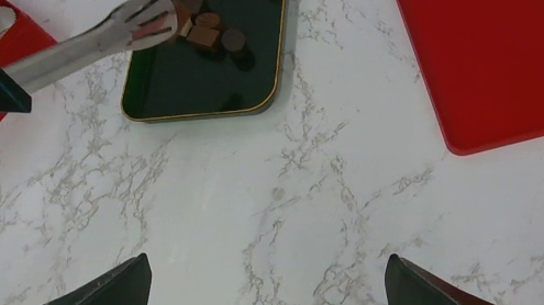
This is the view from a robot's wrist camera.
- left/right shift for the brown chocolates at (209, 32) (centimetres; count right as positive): -6.4
